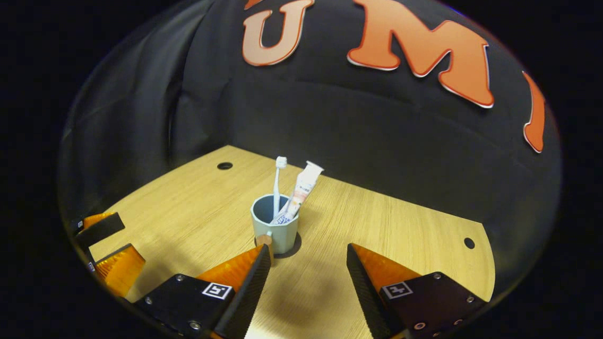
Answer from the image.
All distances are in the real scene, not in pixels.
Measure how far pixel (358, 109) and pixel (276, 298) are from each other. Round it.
47cm

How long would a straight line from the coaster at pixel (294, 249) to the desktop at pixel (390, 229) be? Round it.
25cm

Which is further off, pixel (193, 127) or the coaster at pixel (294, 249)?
pixel (193, 127)

